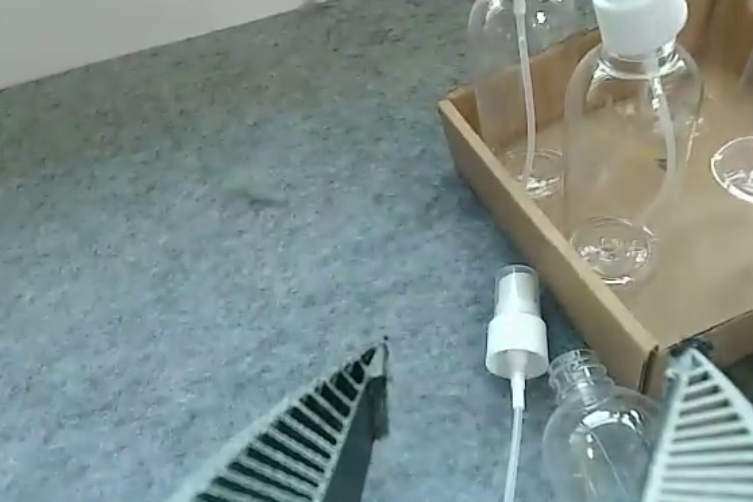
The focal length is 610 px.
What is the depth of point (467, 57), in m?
0.363
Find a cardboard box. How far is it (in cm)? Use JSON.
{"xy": [745, 274], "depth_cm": 23.9}
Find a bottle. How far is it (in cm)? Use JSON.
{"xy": [634, 92], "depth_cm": 18.5}
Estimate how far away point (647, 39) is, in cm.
16.8
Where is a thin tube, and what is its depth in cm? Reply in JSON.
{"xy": [510, 486], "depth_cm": 21.0}
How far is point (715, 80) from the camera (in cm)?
30.6
